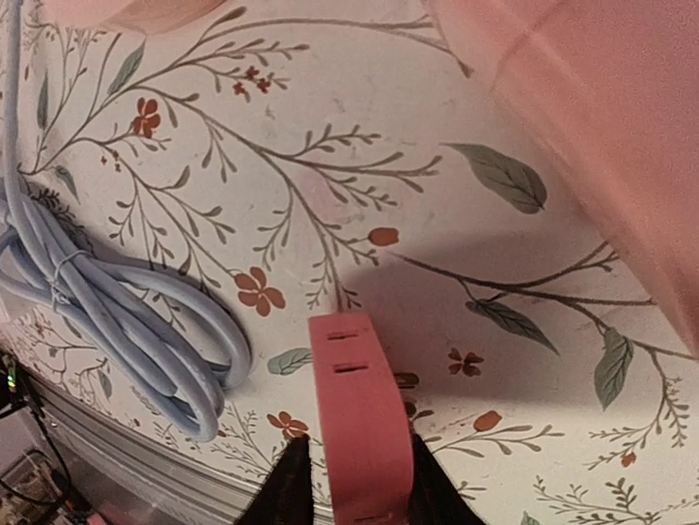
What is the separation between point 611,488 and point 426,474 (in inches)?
4.02

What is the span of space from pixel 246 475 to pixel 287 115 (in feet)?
0.594

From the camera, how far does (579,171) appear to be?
0.246 feet

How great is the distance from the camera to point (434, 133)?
3.32 inches

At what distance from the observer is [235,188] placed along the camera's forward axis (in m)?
0.109

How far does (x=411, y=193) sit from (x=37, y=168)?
19.7 cm

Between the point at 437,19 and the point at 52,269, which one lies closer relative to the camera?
the point at 437,19

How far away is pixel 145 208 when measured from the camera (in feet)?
0.412

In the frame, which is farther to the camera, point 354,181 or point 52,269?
point 52,269

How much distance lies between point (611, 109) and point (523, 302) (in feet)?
0.177

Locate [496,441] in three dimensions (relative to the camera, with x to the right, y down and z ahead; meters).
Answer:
(0.050, 0.062, 0.112)

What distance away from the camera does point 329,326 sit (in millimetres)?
104

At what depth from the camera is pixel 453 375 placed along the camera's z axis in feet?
0.353

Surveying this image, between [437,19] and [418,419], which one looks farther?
[418,419]

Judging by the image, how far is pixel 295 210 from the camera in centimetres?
10.5

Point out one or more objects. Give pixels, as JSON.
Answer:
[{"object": "pale blue cable", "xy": [131, 317]}]

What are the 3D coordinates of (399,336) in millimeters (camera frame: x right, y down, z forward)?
(14, 22, 109)

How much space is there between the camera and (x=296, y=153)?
98 millimetres
